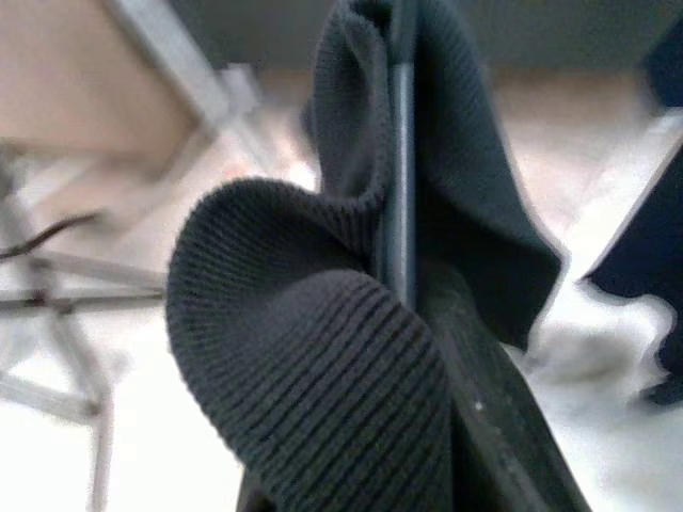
> what depth is the spot at [371, 26] at
3.2 inches
> farther from camera: the spot at [232, 272] than the spot at [45, 40]?
no
> Report the depth value at the spot at [110, 383].
31.2 inches
